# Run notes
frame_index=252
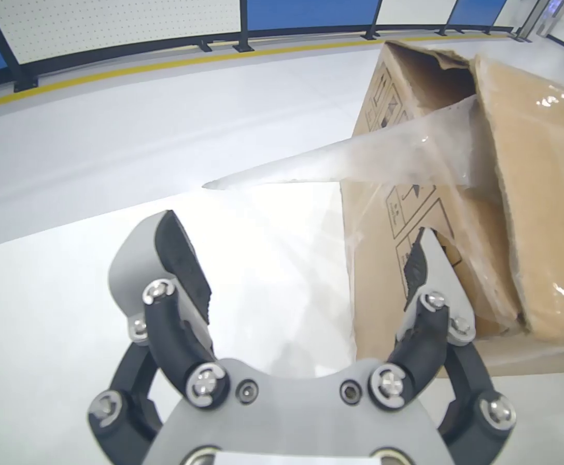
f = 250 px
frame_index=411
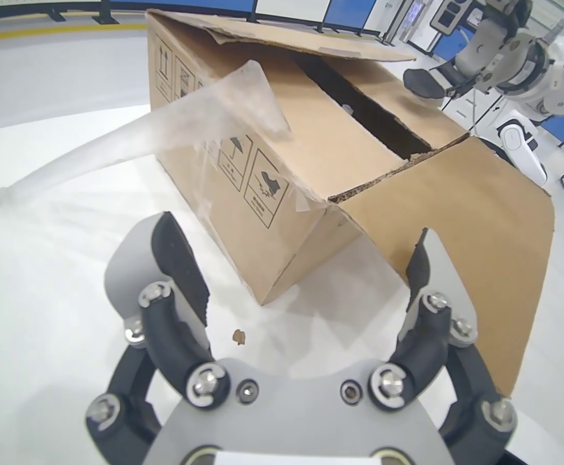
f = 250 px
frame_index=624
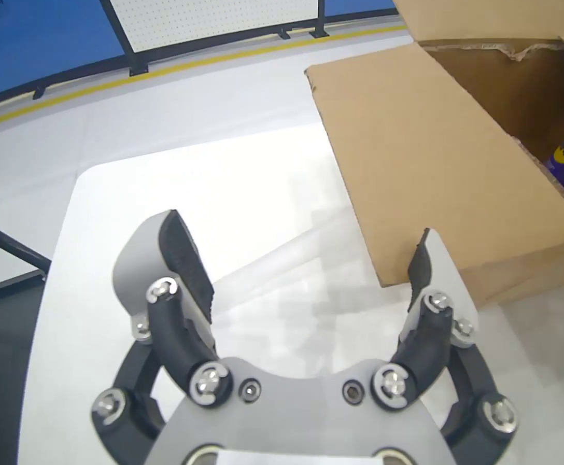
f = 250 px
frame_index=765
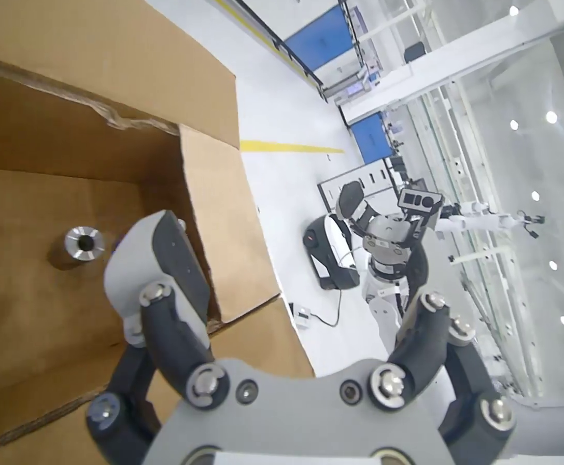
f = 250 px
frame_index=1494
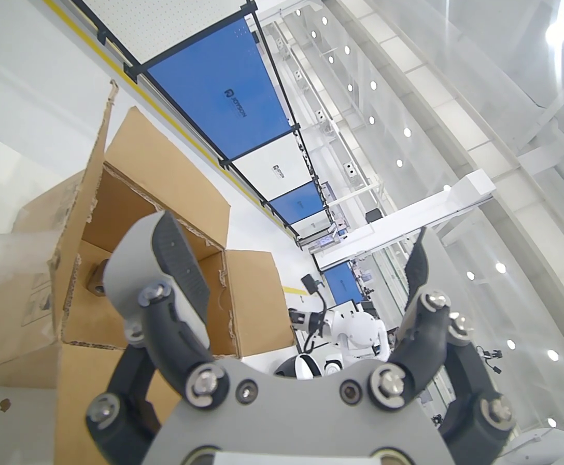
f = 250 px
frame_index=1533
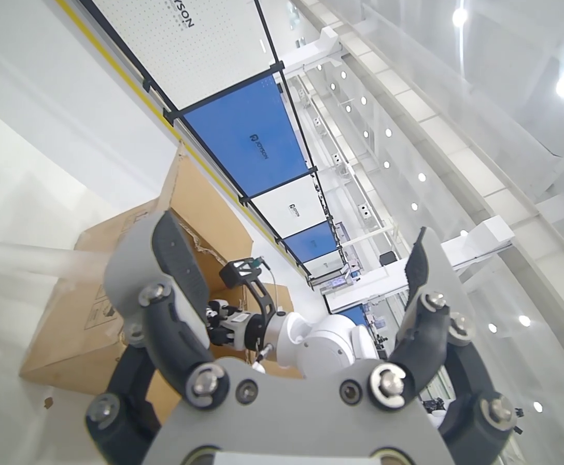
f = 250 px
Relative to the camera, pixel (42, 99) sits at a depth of 108.8 cm.
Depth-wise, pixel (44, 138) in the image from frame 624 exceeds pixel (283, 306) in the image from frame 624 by 114.3 cm.
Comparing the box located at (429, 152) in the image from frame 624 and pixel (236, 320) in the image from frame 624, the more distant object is pixel (236, 320) in the image from frame 624.
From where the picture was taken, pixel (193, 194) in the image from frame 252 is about 28.8 cm away.
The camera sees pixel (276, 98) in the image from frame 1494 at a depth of 264.7 cm.
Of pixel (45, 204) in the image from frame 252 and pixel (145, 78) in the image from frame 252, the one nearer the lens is pixel (45, 204) in the image from frame 252.
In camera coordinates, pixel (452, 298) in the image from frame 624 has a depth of 8.3 cm.
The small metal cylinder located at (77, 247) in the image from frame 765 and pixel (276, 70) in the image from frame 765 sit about 359.5 cm from each other.
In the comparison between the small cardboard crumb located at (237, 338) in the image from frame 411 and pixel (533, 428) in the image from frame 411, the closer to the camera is the small cardboard crumb located at (237, 338) in the image from frame 411.
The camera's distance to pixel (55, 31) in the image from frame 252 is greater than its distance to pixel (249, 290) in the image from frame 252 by 109.7 cm.
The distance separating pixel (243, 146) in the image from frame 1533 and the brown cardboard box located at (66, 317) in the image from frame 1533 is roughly 267.7 cm.
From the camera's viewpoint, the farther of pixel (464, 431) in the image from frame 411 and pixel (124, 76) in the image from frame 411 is pixel (124, 76) in the image from frame 411.
